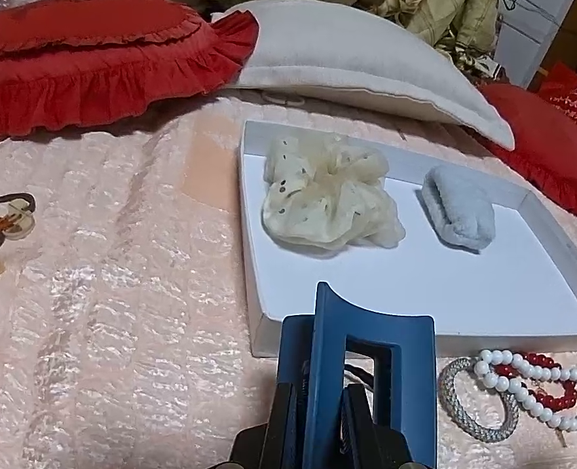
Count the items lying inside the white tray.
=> There are two items inside the white tray.
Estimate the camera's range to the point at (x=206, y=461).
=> It's roughly 151 mm from the lens.
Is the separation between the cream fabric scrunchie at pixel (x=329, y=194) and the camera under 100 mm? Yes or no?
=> no
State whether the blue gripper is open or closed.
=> The gripper looks closed.
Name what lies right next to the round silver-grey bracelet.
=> White and red beads
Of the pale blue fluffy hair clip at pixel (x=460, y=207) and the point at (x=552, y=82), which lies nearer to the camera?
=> The pale blue fluffy hair clip at pixel (x=460, y=207) is closest.
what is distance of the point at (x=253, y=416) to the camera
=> 173 mm or so.
